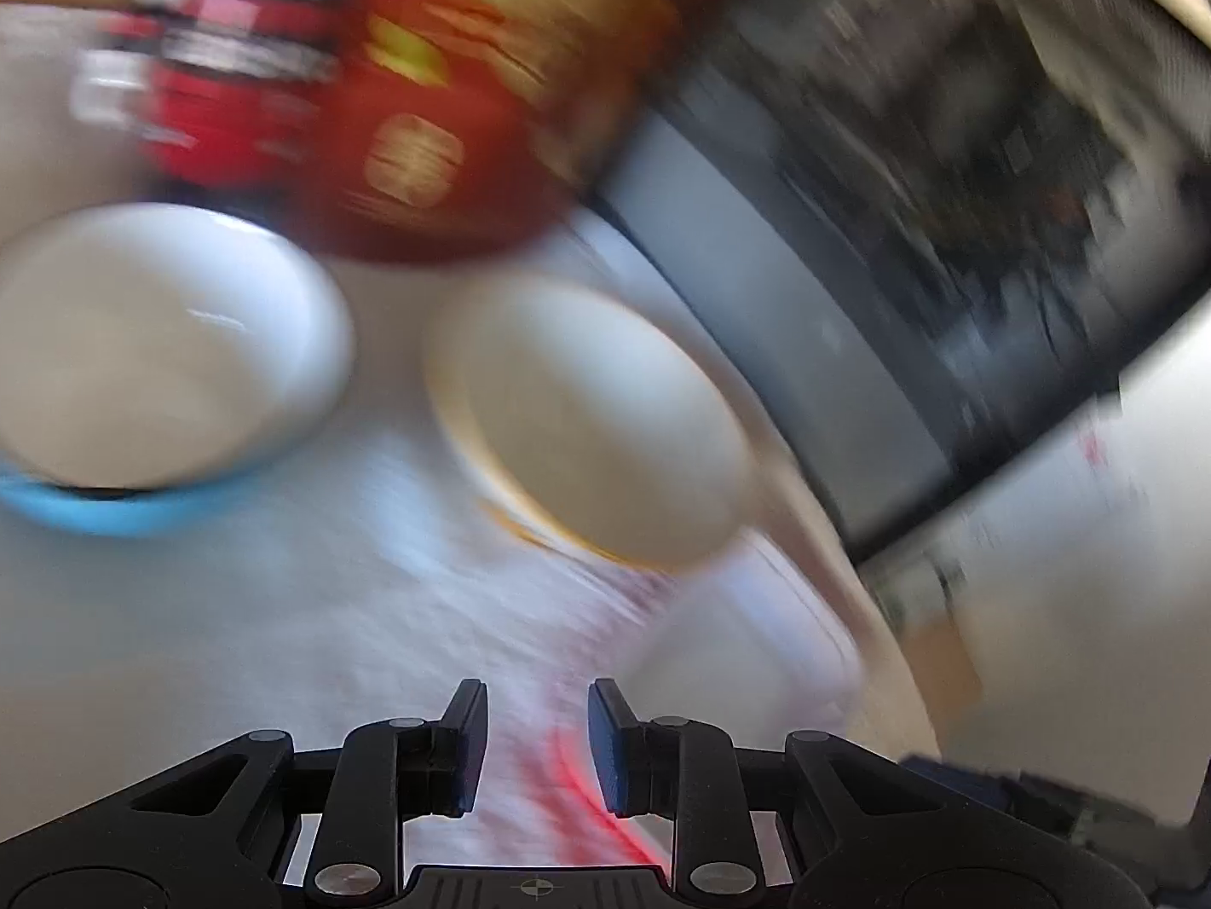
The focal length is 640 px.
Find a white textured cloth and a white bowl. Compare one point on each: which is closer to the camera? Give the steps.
White textured cloth: pixel (28, 671), depth ≈ 16.0 cm
White bowl: pixel (601, 440), depth ≈ 30.3 cm
Depths: 16.0 < 30.3
Answer: white textured cloth
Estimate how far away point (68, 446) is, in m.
0.200
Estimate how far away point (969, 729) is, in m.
0.460
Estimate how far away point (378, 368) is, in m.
0.290
